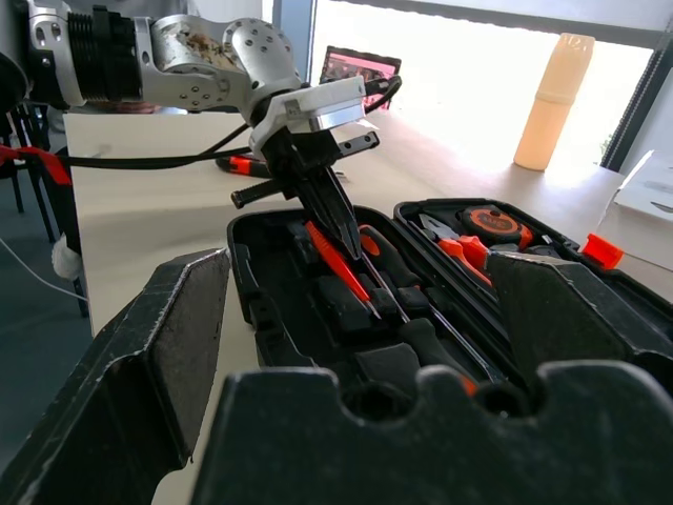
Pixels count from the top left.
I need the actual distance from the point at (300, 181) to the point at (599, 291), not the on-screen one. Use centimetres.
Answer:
Approximately 25.8 centimetres
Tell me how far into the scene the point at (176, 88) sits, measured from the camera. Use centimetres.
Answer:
Approximately 29.3 centimetres
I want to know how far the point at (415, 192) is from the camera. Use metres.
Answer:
Approximately 0.486 metres
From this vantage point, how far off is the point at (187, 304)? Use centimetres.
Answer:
Approximately 7.2 centimetres
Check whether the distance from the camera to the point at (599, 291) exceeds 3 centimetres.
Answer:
Yes
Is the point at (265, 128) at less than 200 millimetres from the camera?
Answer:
No
